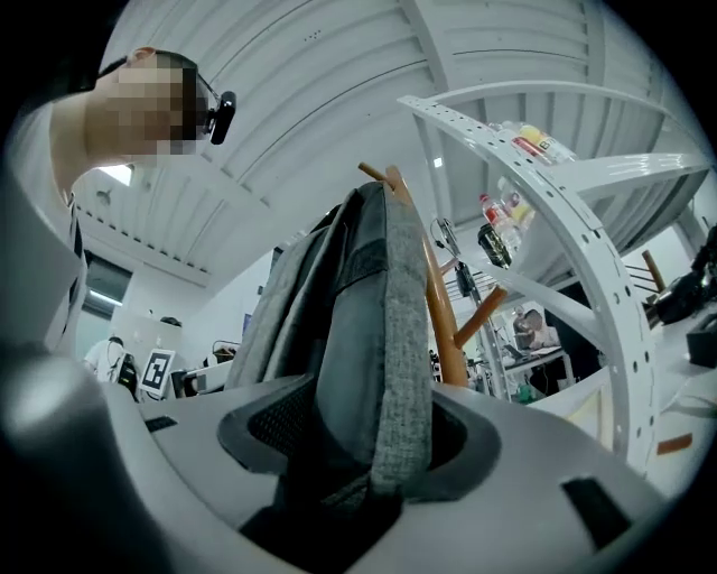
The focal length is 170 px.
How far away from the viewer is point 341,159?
125.6 centimetres

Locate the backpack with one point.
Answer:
(369,335)

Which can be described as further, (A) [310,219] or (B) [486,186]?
(A) [310,219]

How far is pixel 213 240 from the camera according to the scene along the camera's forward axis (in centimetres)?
176.2

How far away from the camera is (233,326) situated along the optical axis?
2.57 meters

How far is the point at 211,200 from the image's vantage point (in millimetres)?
1307

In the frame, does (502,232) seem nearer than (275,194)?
Yes

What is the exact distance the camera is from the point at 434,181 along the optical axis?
1.916ft

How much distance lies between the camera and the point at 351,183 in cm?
143.5

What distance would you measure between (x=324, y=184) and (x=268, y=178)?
0.53 m

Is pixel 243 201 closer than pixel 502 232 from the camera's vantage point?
No

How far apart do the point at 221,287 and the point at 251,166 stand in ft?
6.83

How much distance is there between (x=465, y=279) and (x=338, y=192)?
54.71 inches

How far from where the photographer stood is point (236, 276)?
2188 millimetres

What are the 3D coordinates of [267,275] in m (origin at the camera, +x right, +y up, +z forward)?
(-2.017, 0.296, 3.477)

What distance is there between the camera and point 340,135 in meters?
1.07

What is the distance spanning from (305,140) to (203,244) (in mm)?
1906

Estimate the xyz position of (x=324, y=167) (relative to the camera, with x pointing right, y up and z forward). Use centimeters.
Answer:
(-30.3, 106.9, 129.9)
